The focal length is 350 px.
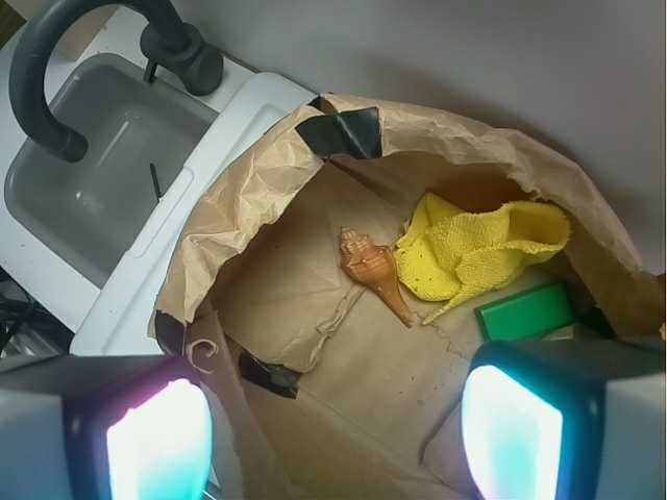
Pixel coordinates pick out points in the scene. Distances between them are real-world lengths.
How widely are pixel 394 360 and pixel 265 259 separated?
0.401 ft

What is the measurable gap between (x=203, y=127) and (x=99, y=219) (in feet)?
0.527

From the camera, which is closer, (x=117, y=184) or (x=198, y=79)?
(x=198, y=79)

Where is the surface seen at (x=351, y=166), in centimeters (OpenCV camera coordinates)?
(2.7, -6.8, 26.2)

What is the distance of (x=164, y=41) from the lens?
251mm

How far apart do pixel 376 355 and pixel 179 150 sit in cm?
28.5

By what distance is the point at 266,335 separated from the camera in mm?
252

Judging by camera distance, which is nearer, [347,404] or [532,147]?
[532,147]

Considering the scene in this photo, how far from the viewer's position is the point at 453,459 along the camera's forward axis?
9.12 inches

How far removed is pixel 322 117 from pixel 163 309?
110mm

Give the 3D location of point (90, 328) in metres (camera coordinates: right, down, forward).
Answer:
(-0.181, 0.059, 0.265)

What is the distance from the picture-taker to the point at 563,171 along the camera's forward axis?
0.515 ft

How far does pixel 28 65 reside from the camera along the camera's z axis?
0.168 m

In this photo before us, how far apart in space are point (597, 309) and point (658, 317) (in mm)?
93

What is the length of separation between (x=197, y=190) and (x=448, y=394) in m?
0.246

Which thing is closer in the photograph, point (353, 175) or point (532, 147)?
point (532, 147)

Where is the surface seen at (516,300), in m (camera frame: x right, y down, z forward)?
(0.141, 0.032, 0.237)

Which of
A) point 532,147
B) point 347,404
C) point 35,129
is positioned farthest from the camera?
point 347,404

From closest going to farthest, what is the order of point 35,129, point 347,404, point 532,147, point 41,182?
point 532,147 → point 35,129 → point 347,404 → point 41,182

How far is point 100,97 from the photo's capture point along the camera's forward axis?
1.136 ft

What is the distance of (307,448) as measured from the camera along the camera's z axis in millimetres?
228

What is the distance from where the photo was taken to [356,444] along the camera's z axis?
0.242m

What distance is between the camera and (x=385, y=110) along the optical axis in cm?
15.2
